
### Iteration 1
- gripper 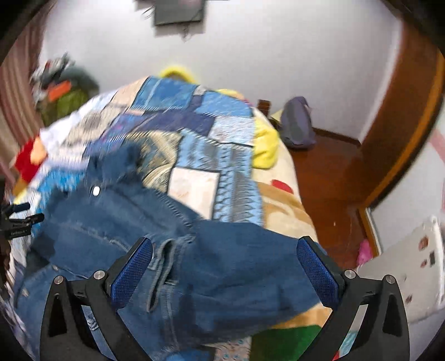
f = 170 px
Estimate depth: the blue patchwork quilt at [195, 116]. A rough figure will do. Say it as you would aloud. Forty-nine centimetres.
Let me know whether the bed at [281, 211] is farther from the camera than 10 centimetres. Yes.
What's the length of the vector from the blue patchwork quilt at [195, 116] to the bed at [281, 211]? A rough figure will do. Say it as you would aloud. Thirty-eight centimetres.
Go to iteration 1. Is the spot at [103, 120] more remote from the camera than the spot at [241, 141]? Yes.

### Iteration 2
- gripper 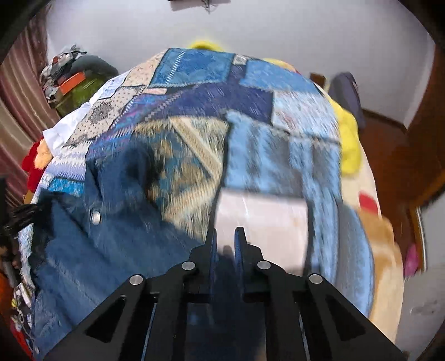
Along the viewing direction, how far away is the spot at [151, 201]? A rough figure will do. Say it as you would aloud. Eighteen centimetres.
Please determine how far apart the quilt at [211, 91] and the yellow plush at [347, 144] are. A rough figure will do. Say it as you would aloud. Twenty-seven centimetres.
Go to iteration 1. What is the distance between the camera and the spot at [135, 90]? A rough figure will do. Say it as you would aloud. Sixty centimetres.
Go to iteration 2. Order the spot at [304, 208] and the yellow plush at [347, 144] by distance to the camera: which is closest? The spot at [304, 208].
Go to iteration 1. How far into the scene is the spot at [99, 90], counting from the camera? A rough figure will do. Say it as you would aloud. One hundred twenty centimetres.
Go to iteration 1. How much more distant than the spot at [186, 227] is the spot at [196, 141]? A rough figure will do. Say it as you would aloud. Thirteen centimetres.
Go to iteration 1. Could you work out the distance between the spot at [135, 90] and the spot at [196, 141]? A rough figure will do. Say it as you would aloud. Fifty-one centimetres.
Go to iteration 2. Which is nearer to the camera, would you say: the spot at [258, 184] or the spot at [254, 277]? The spot at [254, 277].
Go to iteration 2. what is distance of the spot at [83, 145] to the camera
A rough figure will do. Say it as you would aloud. Thirty-three centimetres.
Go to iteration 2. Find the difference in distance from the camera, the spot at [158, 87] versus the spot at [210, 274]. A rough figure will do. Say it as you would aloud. Thirty-six centimetres.
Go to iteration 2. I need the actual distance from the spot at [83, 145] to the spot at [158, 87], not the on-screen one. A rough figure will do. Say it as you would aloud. Twenty-eight centimetres.
